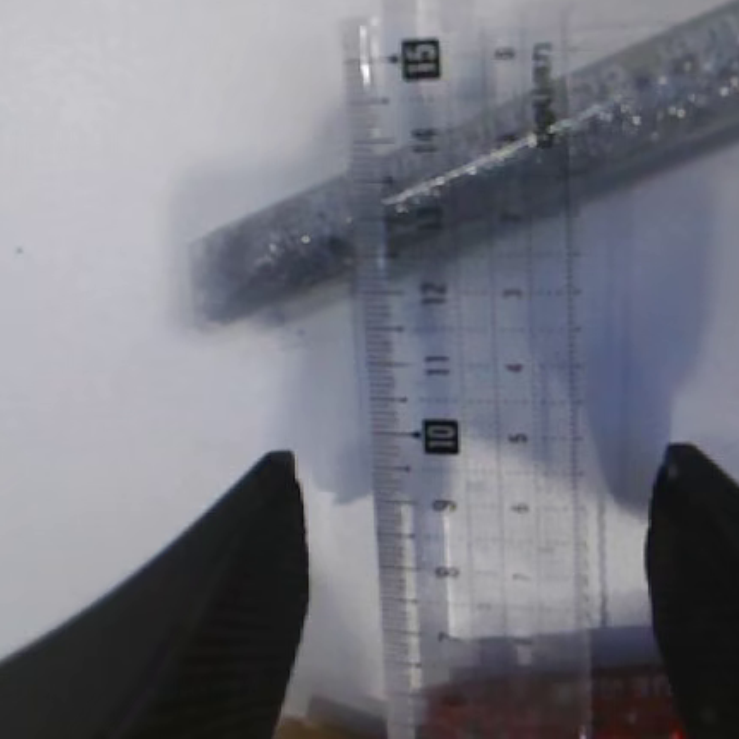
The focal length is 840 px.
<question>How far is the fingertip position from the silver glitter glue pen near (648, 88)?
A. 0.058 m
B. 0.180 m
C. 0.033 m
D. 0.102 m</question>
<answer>A. 0.058 m</answer>
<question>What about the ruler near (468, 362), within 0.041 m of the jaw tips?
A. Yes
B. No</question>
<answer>A. Yes</answer>
